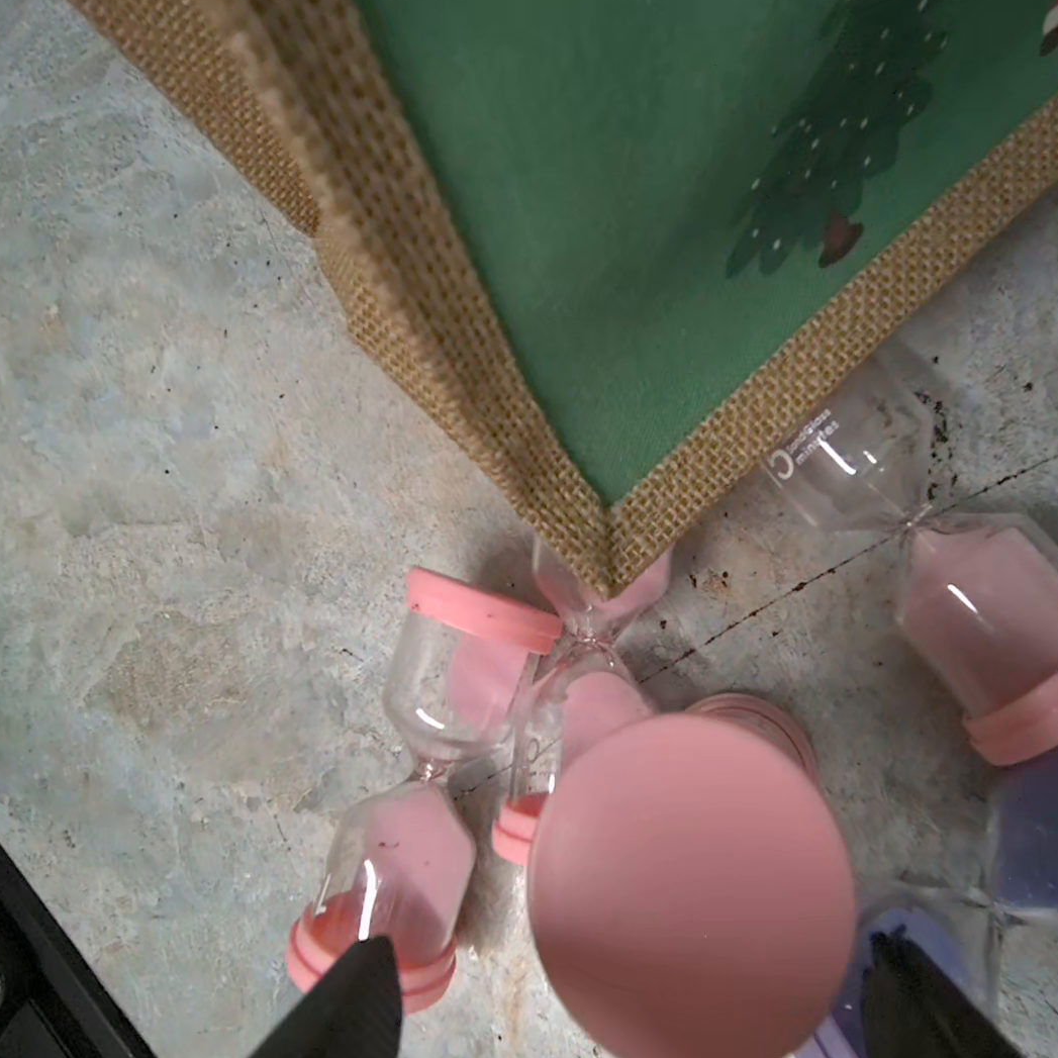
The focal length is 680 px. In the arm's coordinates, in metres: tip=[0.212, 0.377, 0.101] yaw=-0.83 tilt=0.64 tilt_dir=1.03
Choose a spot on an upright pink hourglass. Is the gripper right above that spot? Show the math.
Upright pink hourglass: pixel (688, 895)
Spot straight below the gripper: (624, 980)
Gap right in the image ≈ 0.010 m
Gap up in the image ≈ 0.012 m
Image right, in the arm's axes = (cos(yaw), sin(yaw)) = (cos(-0.83), sin(-0.83)) = (0.675, -0.738)
Image up, in the arm's axes = (-sin(yaw), cos(yaw)) = (0.738, 0.675)
Move = gap right × image right + gap up × image up = 0.010 × (0.675, -0.738) + 0.012 × (0.738, 0.675) = (0.016, 0.001) m
Goal = tip + move = (0.212, 0.377) + (0.016, 0.001) = (0.228, 0.378) m
Length of the move = √(0.016² + 0.001²) = 0.016 m
Lined up (within 0.02 m)? 0.016 < 0.02, so yes
